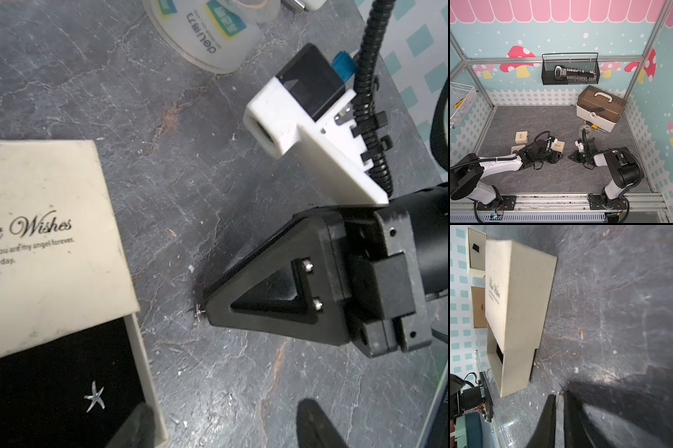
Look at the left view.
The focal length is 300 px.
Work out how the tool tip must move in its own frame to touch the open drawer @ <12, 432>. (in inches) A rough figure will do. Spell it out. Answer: three inches left, one inch down, zero inches forward
